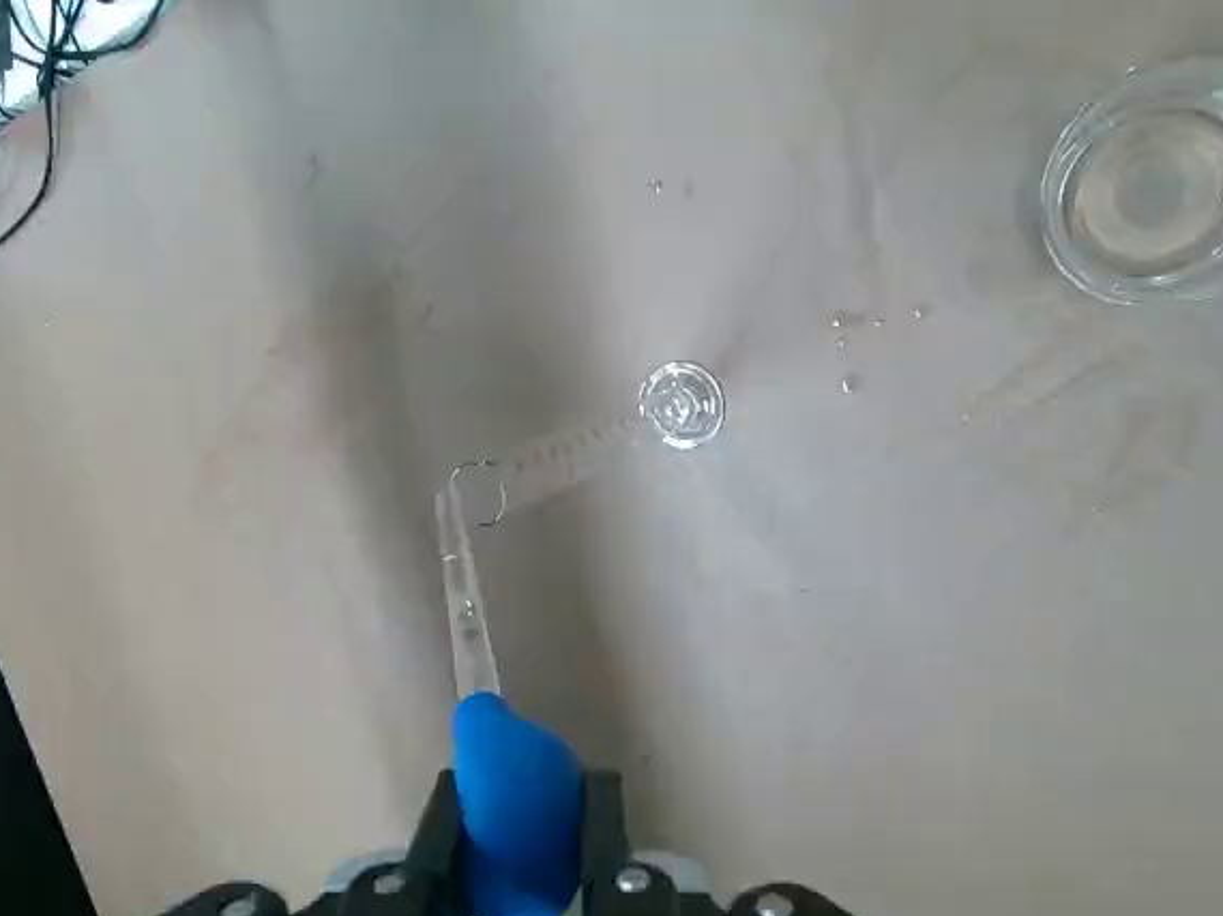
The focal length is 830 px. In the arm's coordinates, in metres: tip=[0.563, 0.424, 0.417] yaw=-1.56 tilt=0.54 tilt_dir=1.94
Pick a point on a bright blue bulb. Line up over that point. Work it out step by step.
Bright blue bulb: at (507, 792)
Where the gripper would land: (905, 428)
Offset right in the picture ≈ 0.006 m (measured parallel to the ground, though from here the point appears left of the landing spot)
Offset up in the picture ≈ 0.017 m (measured parallel to the ground, though from here the point appears below the landing spot)
Picture right, in the arm's axes = (cos(yaw), sin(yaw)) = (cos(-1.56), sin(-1.56)) = (0.011, -1.000)
Picture up, in the arm's axes = (-sin(yaw), cos(yaw)) = (1.000, 0.011)
Move = offset right * picture right + offset up * picture up = 0.006 * (0.011, -1.000) + 0.017 * (1.000, 0.011) = (0.017, -0.006) m
Goal = tip + move = (0.563, 0.424) + (0.017, -0.006) = (0.580, 0.418) m
Length of the move = sqrt(0.017^2 + (-0.006)^2) = 0.018 m
Lined up before the move (within 0.02 m)? 0.018 < 0.02, so yes
